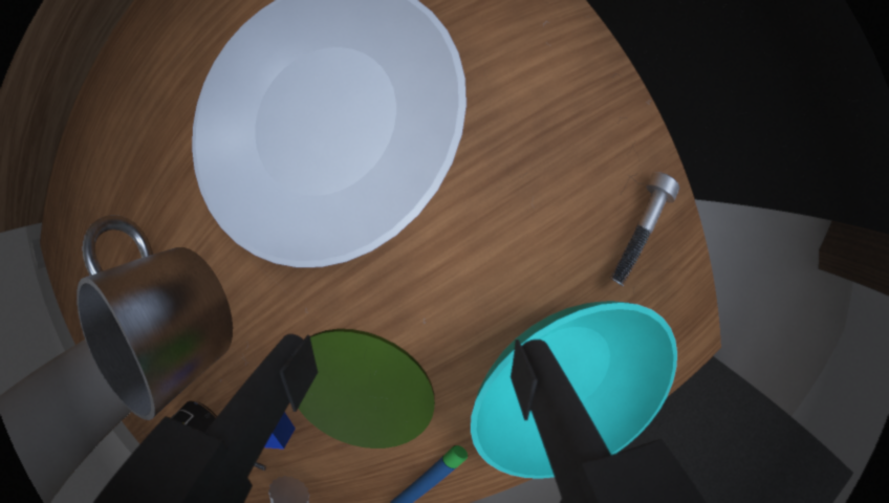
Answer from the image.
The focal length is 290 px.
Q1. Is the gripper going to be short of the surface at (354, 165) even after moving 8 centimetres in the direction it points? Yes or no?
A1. No.

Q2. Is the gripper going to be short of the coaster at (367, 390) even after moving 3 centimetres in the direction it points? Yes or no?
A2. Yes.

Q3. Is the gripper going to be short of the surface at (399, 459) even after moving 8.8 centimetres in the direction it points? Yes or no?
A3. No.

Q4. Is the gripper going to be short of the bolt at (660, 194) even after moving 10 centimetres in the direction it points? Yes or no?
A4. No.

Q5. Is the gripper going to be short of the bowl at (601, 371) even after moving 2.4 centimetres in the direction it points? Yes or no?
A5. Yes.

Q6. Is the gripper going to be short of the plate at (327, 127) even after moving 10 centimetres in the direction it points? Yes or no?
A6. No.

